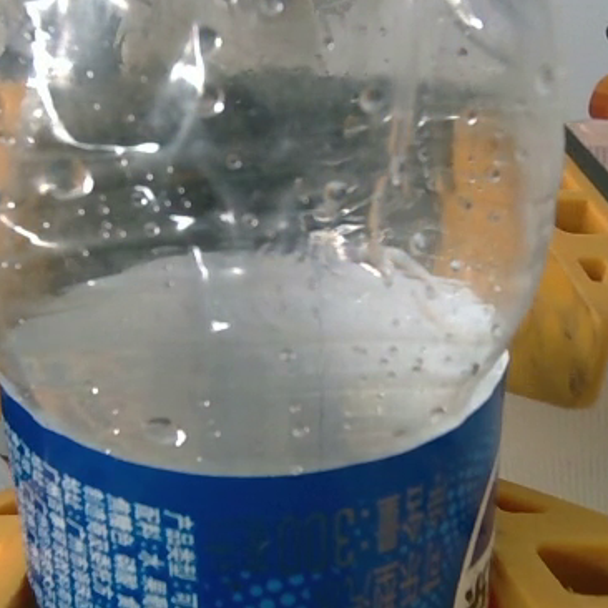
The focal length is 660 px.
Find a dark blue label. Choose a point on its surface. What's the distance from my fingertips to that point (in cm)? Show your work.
Where the fingertips would meet: pixel (266, 506), depth ≈ 9.4 cm
Dark blue label: pixel (354, 567), depth ≈ 5.6 cm
Ahead = object depth - fingertip depth = 5.6 - 9.4 = -3.8 cm
Right of the fingertips ≈ 0.7 cm
Down from the fingertips ≈ -0.9 cm
Straight-line distance = sqrt(ahead^2 + right^2 + down^2) = sqrt((-3.8)^2 + 0.7^2 + (-0.9)^2) = 4.0 cm
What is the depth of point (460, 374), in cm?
6.3
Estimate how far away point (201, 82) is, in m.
0.062
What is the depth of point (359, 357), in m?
0.061
